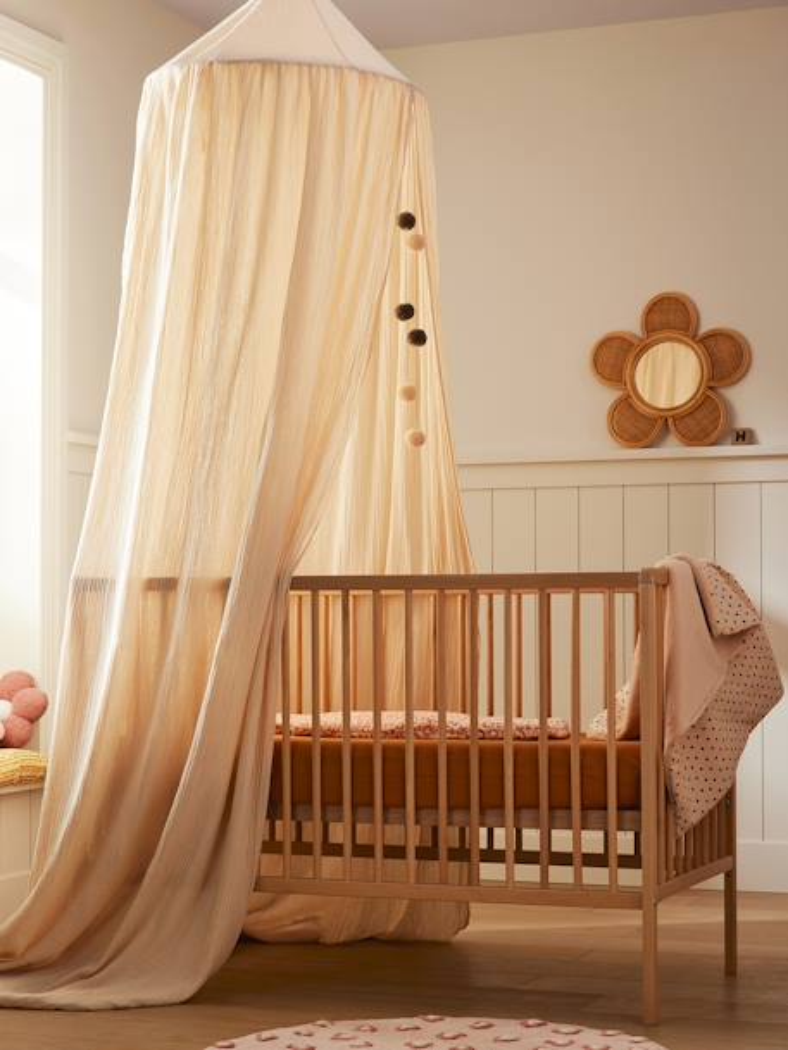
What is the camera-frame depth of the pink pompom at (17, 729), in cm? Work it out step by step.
Edge pixels: (2, 728), (34, 728)
Actual size parallel to the image plane: about 7.7 cm
Size in the image = 34 - 2 = 32 px
Focal length: about 1750 px
Depth = focal length * actual size / size in the image = 1750 * 7.7 / 32 = 421.1 cm
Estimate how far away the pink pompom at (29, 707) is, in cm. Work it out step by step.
Edge pixels: (11, 704), (48, 704)
Actual size parallel to the image plane: about 8.8 cm
Size in the image = 48 - 11 = 37 px
Depth = focal length * actual size / size in the image = 1750 * 8.8 / 37 = 416.2 cm
